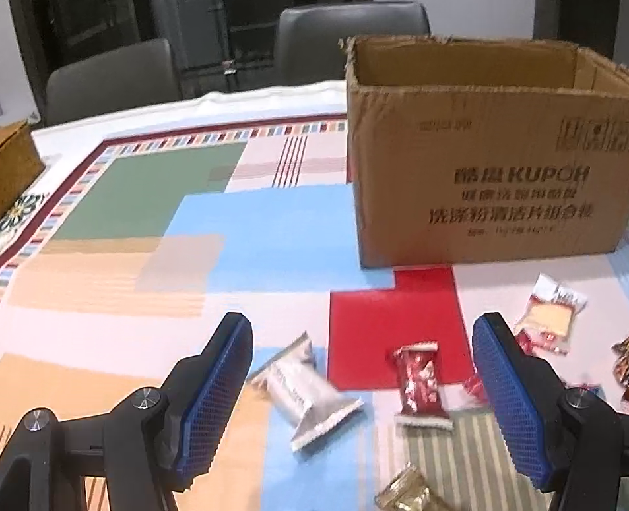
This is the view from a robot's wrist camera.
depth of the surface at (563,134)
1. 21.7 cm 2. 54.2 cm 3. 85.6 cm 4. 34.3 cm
1. 21.7 cm

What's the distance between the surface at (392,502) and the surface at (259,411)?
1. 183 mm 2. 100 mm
2. 100 mm

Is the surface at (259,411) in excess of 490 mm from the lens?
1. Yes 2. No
2. No

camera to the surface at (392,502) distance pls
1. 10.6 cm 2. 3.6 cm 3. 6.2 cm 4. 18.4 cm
4. 18.4 cm

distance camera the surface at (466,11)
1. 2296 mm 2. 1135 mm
2. 1135 mm

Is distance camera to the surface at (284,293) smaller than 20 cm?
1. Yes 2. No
2. No

